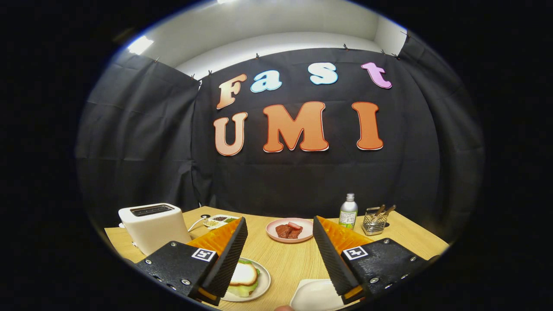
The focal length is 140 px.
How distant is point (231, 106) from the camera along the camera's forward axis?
973 millimetres

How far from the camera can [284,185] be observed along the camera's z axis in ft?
2.680

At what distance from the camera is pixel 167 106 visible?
0.866 metres

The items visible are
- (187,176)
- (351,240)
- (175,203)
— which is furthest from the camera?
(187,176)

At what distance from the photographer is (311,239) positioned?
1.392ft

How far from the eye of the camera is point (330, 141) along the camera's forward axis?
724mm

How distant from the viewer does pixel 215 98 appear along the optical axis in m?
1.039

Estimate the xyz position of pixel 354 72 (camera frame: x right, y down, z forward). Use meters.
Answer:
(0.487, -0.669, 0.651)

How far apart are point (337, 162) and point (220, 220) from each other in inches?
26.80

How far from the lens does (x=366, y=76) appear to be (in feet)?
2.043

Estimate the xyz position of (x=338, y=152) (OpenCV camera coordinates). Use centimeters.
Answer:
(31.0, -5.2, 70.8)

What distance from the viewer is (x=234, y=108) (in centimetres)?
95.8

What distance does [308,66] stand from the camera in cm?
76.2

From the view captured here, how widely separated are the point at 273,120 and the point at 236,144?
1.061ft

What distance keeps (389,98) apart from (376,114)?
18.7 centimetres

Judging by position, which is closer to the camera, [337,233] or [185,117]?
[337,233]

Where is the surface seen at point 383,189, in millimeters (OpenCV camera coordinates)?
(563, 177, 610)

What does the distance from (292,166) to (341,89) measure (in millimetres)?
620

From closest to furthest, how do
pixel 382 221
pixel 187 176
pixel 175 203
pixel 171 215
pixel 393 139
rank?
pixel 171 215, pixel 382 221, pixel 393 139, pixel 175 203, pixel 187 176

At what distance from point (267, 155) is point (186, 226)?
64.4cm

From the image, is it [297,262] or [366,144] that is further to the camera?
[366,144]

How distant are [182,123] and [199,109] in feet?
0.763

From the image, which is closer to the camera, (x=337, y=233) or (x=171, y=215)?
(x=337, y=233)
